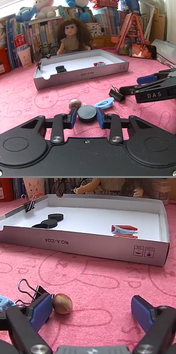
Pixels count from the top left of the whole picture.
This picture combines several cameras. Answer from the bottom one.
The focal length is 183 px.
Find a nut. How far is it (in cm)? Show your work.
Location: (62, 307)
Opposite edges: (62, 293), (62, 314)
Apparent size = 314 − 293 = 21 px
Actual size ≈ 2.0 cm
Depth = focal length × actual size ÷ apparent size = 183 × 2.0 ÷ 21 = 17.4 cm
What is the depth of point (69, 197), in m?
0.465
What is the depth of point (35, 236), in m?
0.266
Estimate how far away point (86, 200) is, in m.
0.452
